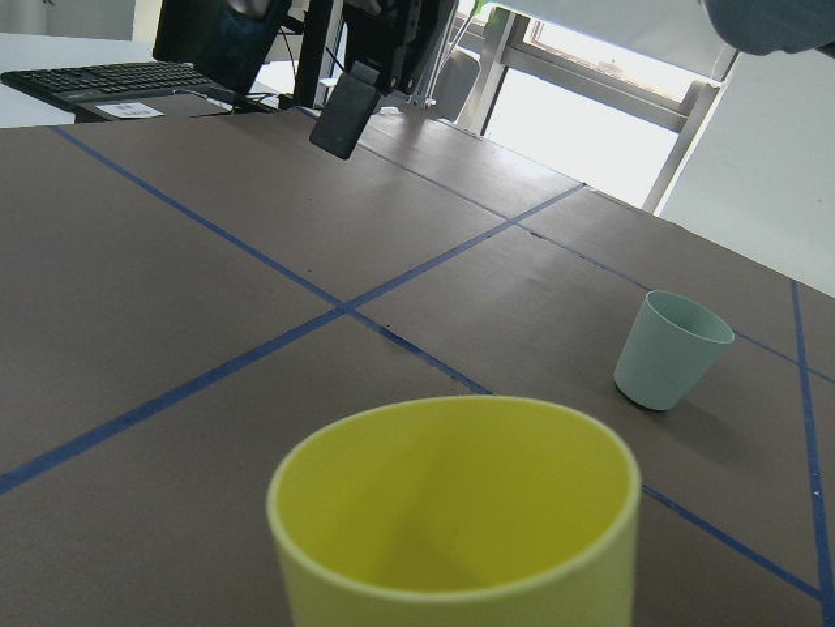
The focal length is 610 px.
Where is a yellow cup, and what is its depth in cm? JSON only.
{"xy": [457, 510], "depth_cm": 15.6}
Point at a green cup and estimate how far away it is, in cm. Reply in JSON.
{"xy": [676, 338], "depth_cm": 47.7}
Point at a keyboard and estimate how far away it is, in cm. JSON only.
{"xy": [65, 88], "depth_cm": 92.8}
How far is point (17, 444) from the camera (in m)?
0.303
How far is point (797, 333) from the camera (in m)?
0.809
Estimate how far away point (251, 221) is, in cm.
58.9
